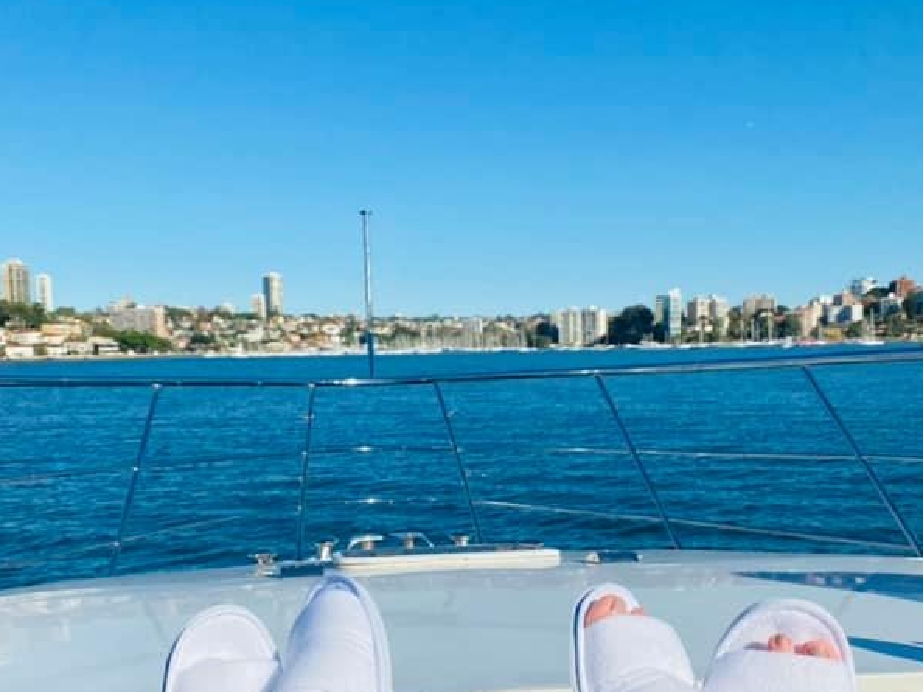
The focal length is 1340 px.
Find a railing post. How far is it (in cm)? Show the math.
Location: (864, 464)
Opposite edges: (804, 366), (922, 555)
Size in the image = √((922 − 804)² + (555 − 366)²) = 223 px
Real size ≈ 62.0 cm
Depth = focal length × real size / size in the image = 1340 × 62.0 / 223 = 372.6 cm
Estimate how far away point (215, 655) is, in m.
1.832
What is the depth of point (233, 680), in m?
1.787
